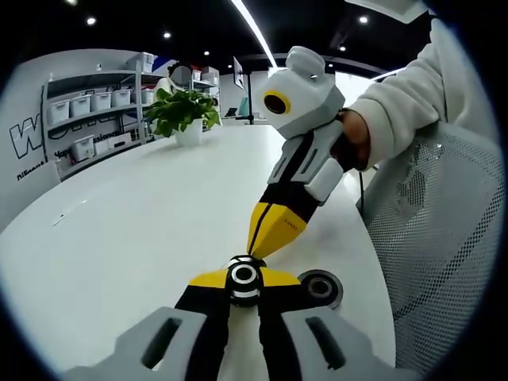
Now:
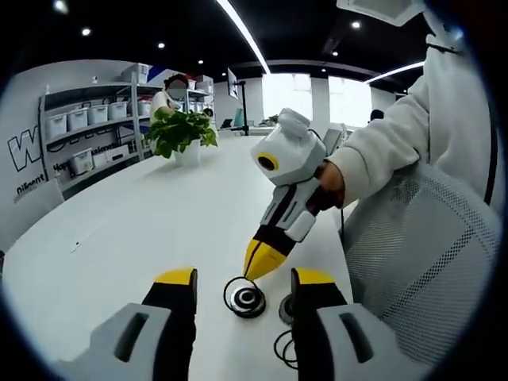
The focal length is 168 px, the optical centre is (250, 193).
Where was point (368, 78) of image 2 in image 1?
[375, 75]
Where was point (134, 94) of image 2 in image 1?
[138, 82]
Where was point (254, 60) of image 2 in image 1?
[260, 53]
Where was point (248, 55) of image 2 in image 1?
[255, 47]
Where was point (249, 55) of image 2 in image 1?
[256, 48]
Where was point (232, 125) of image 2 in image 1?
[237, 114]
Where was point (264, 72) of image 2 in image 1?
[271, 65]
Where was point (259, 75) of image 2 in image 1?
[266, 68]
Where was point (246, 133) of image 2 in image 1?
[251, 122]
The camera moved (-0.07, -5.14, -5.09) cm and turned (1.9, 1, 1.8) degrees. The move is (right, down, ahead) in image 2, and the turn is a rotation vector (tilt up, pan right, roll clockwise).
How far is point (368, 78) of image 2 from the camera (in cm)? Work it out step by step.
Same point in image 1: (375, 75)
Lens distortion: too large to triangulate
Estimated depth: about 353.0 cm
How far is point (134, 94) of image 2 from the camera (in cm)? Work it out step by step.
Same point in image 1: (138, 82)
Lens distortion: too large to triangulate
Estimated depth: about 169.3 cm
